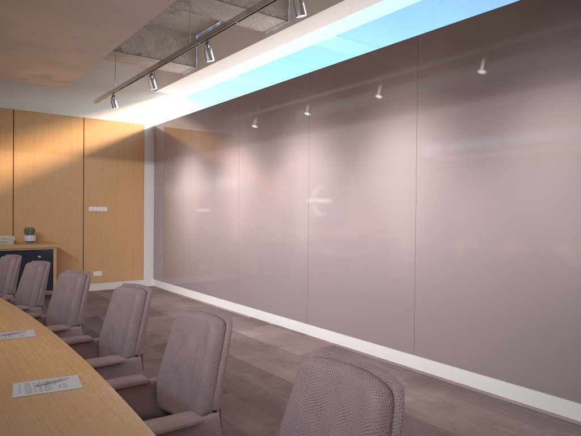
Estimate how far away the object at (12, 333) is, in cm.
270.9
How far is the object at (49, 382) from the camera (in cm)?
194.9
